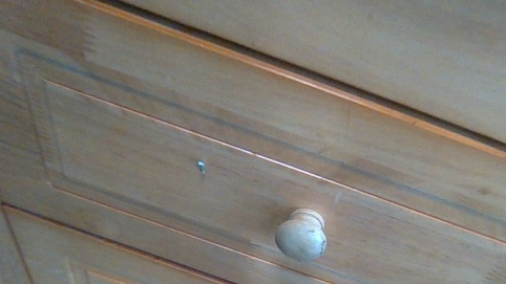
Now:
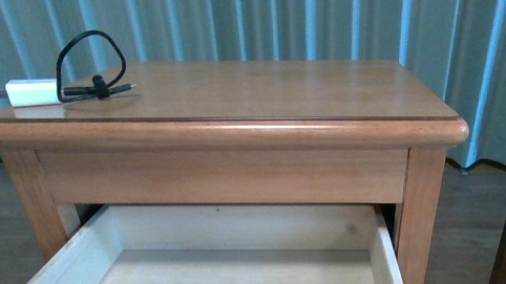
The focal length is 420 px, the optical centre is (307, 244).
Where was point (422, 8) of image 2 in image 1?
out of view
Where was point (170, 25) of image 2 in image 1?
out of view
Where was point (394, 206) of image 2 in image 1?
out of view
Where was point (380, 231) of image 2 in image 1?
out of view
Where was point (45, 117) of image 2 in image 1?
out of view
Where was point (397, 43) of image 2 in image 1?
out of view
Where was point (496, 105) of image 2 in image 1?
out of view
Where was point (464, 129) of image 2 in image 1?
out of view
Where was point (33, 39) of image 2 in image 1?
out of view
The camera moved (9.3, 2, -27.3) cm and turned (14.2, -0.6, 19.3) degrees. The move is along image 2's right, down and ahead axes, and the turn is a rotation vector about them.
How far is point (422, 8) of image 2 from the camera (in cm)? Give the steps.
Same point in image 1: out of view, so can't triangulate
Depth by eye ≈ 138.9 cm
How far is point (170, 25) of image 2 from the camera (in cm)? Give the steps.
Same point in image 1: out of view, so can't triangulate
Depth by eye ≈ 141.7 cm
